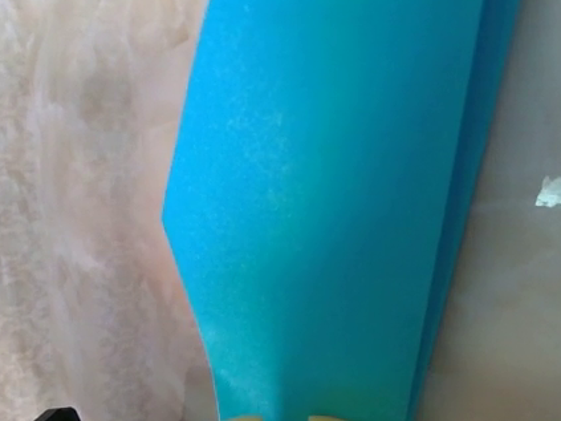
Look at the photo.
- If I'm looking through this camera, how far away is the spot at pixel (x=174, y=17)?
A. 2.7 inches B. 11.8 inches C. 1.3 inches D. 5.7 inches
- D
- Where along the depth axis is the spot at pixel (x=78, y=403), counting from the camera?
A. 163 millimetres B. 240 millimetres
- B
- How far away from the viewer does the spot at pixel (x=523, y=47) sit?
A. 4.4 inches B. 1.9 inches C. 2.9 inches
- C
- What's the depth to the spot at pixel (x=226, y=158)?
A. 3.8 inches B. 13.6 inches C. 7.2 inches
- A
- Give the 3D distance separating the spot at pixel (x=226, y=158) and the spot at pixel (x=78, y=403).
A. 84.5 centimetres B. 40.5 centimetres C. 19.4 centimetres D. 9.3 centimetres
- C
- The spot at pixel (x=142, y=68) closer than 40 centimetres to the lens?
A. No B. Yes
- B
